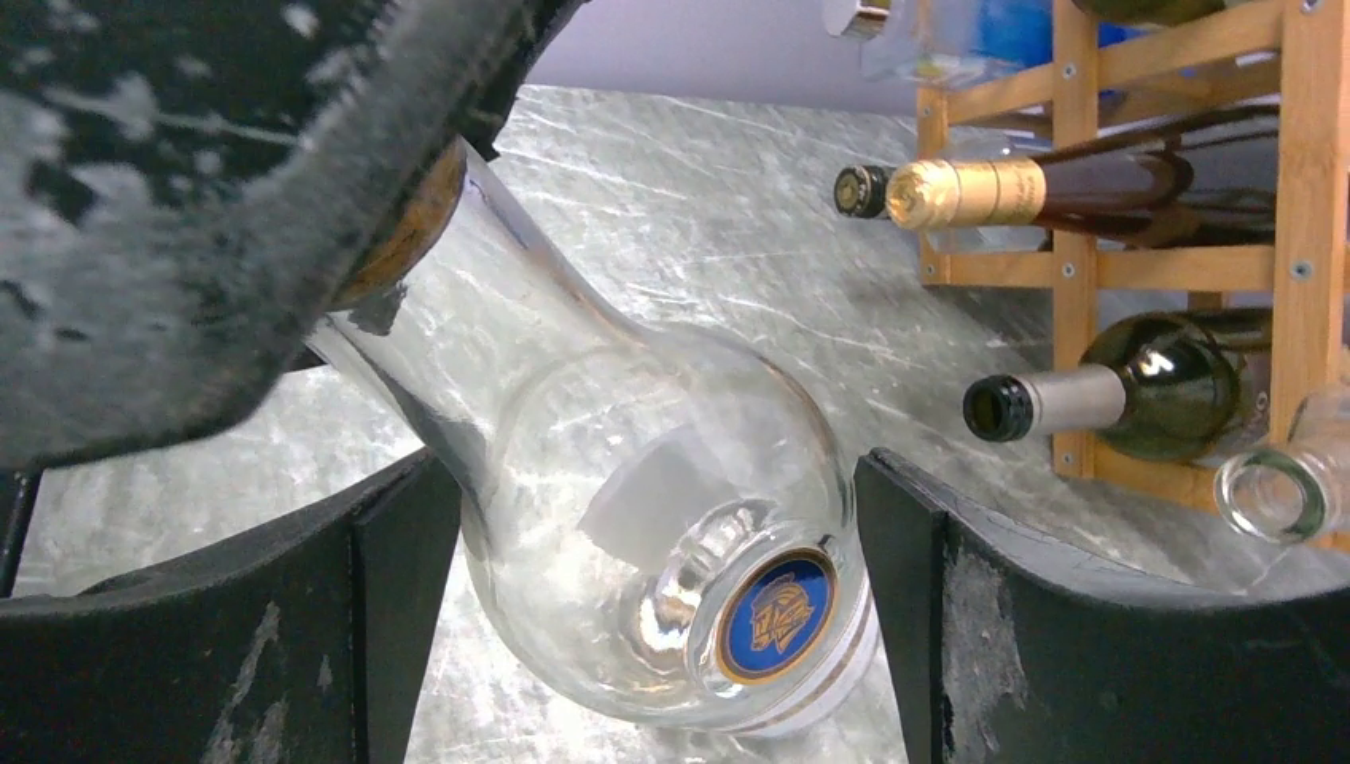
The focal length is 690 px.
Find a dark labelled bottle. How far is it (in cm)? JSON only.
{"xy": [1164, 390], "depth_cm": 30.8}
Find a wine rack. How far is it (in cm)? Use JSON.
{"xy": [1268, 48], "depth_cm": 28.8}
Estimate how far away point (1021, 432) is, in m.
0.283
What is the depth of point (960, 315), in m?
0.465
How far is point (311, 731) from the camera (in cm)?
8.7
